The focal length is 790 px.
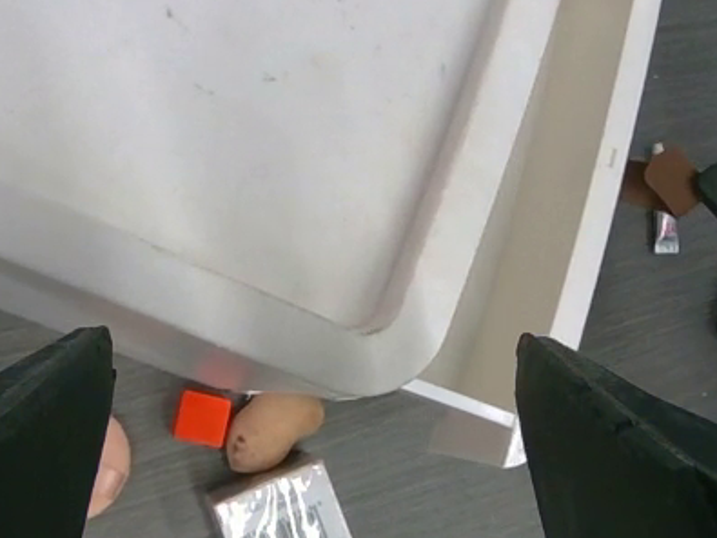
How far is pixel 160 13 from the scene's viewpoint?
196mm

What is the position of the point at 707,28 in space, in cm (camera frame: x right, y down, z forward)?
(24.2, -16.8, 55.0)

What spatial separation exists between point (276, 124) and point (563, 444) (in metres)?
0.116

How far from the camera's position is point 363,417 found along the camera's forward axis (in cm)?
44.0

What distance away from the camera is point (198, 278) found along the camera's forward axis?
0.169 meters

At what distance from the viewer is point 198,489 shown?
1.339ft

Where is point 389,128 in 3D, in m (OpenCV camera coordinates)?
(0.008, -0.038, 0.210)

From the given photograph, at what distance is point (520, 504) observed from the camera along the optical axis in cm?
46.0

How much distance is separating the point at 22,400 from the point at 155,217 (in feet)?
0.301

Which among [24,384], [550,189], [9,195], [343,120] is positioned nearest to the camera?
[24,384]

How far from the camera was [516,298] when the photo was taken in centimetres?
31.5

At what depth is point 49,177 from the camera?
7.25 inches

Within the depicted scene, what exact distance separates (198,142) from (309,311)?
5.1 cm

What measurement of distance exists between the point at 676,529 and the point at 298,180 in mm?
137

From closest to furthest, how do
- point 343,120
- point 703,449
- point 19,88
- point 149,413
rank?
point 703,449 → point 19,88 → point 343,120 → point 149,413

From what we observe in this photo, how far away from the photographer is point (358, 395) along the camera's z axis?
18.3cm

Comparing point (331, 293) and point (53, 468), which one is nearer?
point (53, 468)

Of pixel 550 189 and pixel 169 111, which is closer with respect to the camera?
pixel 169 111

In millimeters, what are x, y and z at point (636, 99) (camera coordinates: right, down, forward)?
(115, -71, 328)

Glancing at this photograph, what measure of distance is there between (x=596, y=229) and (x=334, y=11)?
0.148 metres

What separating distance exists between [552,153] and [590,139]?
0.068 feet

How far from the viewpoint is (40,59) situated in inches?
7.33

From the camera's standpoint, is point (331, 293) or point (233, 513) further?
point (233, 513)
